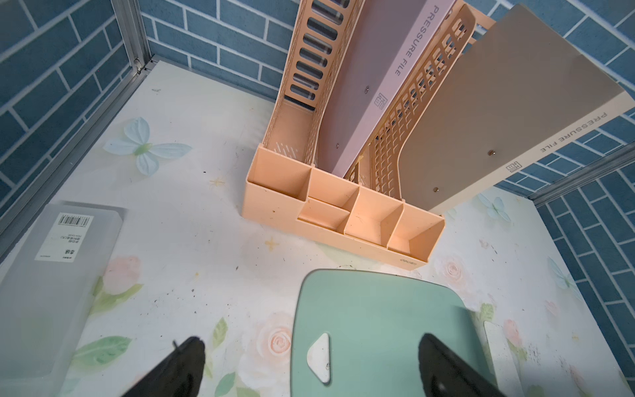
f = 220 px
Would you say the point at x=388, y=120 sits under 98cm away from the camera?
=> Yes
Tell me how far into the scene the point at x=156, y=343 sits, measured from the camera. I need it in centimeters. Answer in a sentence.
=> From the lens, the point at x=156, y=343 is about 25.9cm away.
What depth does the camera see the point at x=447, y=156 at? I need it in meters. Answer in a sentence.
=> In this image, the depth of the point at x=447, y=156 is roughly 0.371m.
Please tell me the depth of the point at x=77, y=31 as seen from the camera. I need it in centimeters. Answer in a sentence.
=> The point at x=77, y=31 appears at a camera distance of 36.1cm.
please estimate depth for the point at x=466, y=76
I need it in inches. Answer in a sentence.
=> From where the picture was taken, the point at x=466, y=76 is about 14.7in away.
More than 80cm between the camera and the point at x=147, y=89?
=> No
